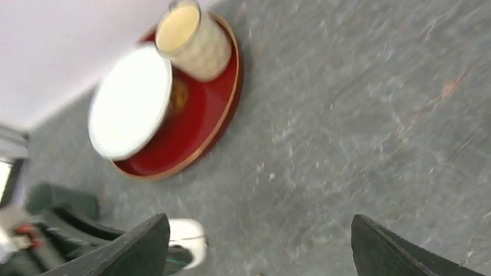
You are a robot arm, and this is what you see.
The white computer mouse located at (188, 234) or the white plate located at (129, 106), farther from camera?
Looks like the white plate.
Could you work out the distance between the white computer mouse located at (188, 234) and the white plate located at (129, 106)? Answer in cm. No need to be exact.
Straight line: 42 cm.
